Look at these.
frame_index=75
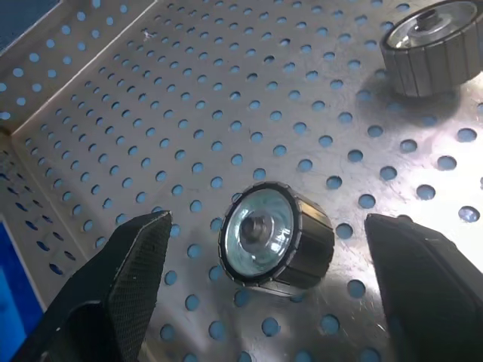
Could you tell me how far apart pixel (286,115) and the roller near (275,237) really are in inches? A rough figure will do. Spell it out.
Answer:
three inches
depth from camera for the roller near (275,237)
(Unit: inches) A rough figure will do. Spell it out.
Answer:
four inches
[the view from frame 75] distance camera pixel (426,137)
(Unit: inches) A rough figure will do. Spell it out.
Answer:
five inches
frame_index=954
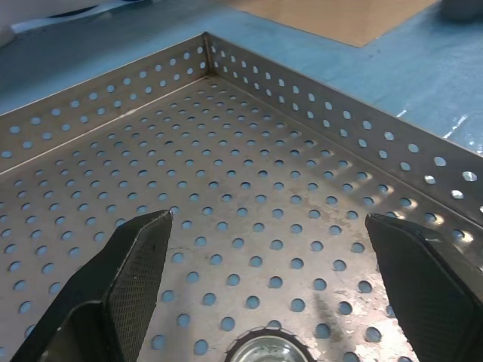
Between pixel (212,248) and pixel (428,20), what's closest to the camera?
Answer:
pixel (212,248)
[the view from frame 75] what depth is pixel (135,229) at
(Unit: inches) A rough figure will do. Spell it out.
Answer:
three inches
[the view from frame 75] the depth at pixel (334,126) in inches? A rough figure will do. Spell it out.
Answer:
five inches
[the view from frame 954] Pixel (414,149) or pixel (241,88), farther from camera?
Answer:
pixel (241,88)
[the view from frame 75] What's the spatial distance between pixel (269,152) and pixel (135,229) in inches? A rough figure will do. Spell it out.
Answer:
three inches
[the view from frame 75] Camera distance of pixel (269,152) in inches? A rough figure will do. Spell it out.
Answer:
six inches
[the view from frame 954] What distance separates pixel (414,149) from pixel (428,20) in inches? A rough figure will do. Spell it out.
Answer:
eleven inches
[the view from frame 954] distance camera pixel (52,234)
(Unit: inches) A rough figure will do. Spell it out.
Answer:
eight inches
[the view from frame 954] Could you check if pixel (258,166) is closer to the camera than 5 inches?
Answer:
no
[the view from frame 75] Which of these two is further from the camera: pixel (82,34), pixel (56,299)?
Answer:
pixel (82,34)
